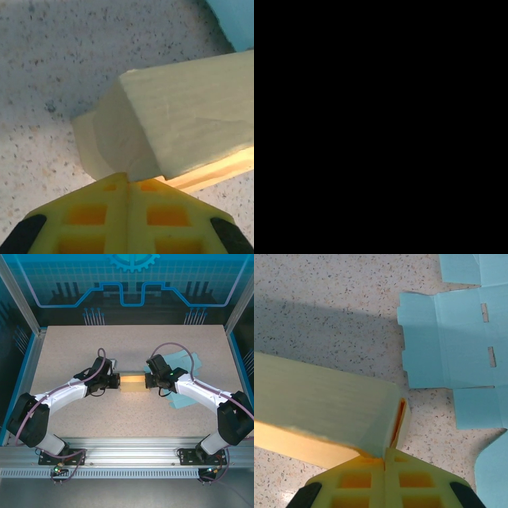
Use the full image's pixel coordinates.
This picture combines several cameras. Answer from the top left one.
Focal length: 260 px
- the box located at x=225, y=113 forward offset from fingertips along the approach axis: 1.2 cm
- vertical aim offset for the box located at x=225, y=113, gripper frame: up: 2.4 cm
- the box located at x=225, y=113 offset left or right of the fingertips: right: 3.4 cm
